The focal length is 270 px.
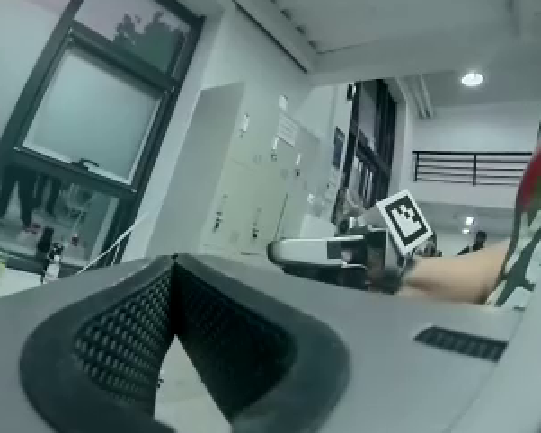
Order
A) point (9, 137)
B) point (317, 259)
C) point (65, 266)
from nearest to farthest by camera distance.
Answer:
1. point (317, 259)
2. point (9, 137)
3. point (65, 266)

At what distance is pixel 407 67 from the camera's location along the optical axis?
2.104 m

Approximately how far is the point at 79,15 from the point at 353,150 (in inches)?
167.49

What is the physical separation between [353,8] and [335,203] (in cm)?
226.2

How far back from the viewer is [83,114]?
50.95 inches

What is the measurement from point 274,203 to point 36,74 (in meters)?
1.594

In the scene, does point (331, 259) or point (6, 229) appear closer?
point (331, 259)

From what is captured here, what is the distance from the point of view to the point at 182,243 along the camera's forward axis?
4.579ft

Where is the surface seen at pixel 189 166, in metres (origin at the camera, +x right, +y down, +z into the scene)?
(-0.449, -0.276, 1.496)

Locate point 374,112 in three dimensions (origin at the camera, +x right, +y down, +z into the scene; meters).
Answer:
(2.155, -1.912, 5.333)

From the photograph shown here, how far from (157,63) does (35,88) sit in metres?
0.919

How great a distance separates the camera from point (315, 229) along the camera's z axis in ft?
7.219

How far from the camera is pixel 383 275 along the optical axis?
324 mm

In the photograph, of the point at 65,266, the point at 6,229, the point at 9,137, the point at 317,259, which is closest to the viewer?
the point at 317,259

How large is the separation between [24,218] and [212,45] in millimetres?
1734

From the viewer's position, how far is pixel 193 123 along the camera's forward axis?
156.6 centimetres

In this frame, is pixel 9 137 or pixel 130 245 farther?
pixel 130 245

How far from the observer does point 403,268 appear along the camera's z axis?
0.322 metres

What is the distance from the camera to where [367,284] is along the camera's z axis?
337mm

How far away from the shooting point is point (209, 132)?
4.781ft

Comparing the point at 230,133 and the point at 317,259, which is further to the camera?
the point at 230,133

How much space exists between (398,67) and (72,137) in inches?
101.68

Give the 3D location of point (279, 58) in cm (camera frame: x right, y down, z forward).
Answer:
(15.7, -137.4, 221.9)
